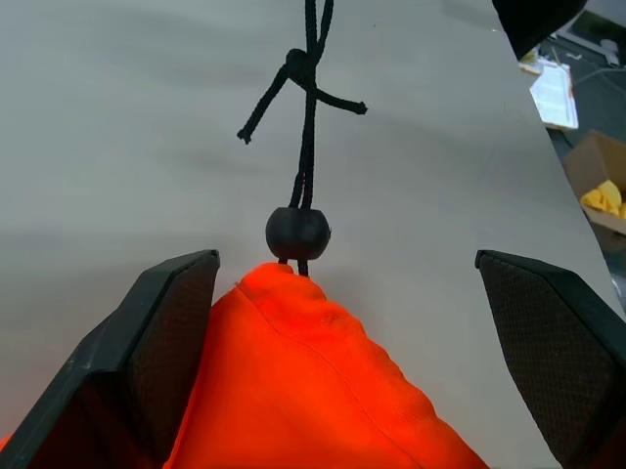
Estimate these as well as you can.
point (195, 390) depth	0.086 m
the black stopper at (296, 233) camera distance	0.101 m
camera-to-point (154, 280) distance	0.076 m
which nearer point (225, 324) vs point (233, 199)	point (225, 324)
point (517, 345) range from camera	0.084 m
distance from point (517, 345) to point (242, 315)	0.063 m
